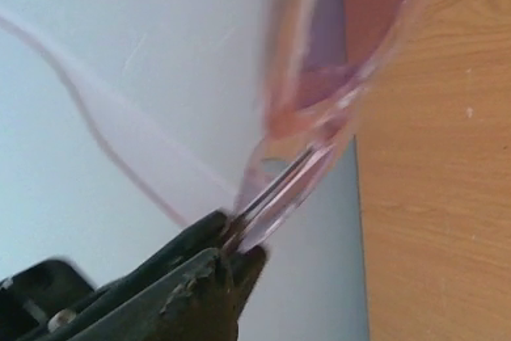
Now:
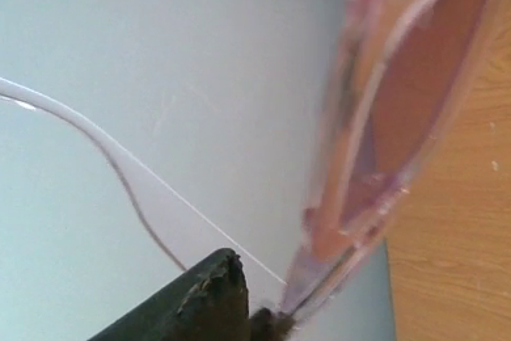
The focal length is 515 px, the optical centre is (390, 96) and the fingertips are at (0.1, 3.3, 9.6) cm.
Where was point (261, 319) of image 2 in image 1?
[214, 221]
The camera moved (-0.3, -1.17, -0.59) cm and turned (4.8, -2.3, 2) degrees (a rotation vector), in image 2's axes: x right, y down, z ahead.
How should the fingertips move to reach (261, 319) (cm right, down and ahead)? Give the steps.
Match in image 1: (214, 221)
Lens distortion: small
Without the rotation = (214, 221) rotated by (-4.8, 2.3, -2) degrees = (238, 272)
Shift in y = 272 - 319 = -47 px
Pixels from centre = 272 - 96 = 176 px
Depth = (focal length * move down - pixels from centre * move ahead) / shift = (515 * (-1.17) - 176 * (-0.59)) / (-47) = (-602.55 - (-103.84)) / (-47) = -498.71 / (-47) = 10.6 cm
Right of the camera = (x - centre x) * depth / focal length = (261 - 390) * 10.6 / 515 = -2.7 cm
Down from the camera = (y - centre y) * depth / focal length = (319 - 96) * 10.6 / 515 = 4.6 cm
From the fingertips = (right, down, depth) - fingertips = (-2.7, 4.6, 10.6) - (0.1, 3.3, 9.6) = (-2.8, 1.3, 1.0) cm
Would the fingertips close on that exact spot? maybe
